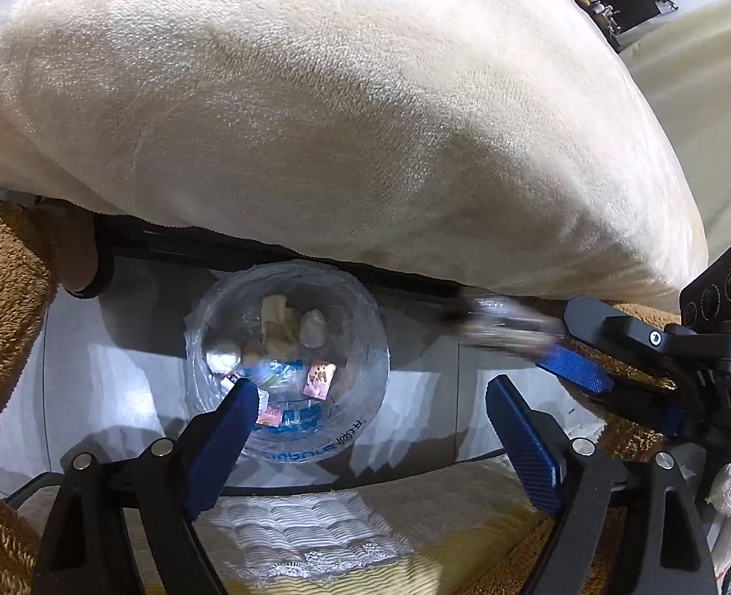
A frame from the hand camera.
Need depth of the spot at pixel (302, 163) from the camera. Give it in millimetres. 119
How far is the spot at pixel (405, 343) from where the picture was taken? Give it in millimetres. 600
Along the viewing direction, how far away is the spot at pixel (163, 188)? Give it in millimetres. 125
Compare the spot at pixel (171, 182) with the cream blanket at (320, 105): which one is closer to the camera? cream blanket at (320, 105)
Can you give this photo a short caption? Gripper view of a lined bin
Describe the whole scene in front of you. You are looking down at a round bin lined with clear plastic, with crumpled litter and small colourful packets inside, on a grey tiled floor. A large cream plush surface fills the top of the view, and brown fluffy fabric and pale lacy fabric show around the other edges. Black and blue gripper fingers reach in from the bottom and right, and a blurred object is near the one on the right.
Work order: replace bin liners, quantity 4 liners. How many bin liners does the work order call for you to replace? The work order calls for 4 liners.
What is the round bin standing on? The grey tiled floor
